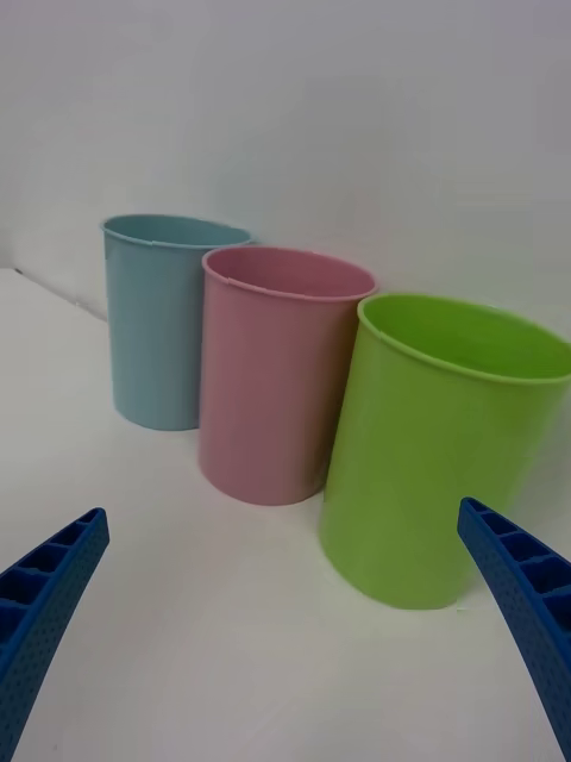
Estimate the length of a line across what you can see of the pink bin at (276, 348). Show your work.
Actual size ≈ 26.5 cm
Edges: (284, 503), (289, 251)
Size in the image = √((289 - 284)² + (503 - 251)²) = 252 px
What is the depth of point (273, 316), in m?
0.37
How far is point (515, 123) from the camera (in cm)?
36.8
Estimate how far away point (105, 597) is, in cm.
35.6
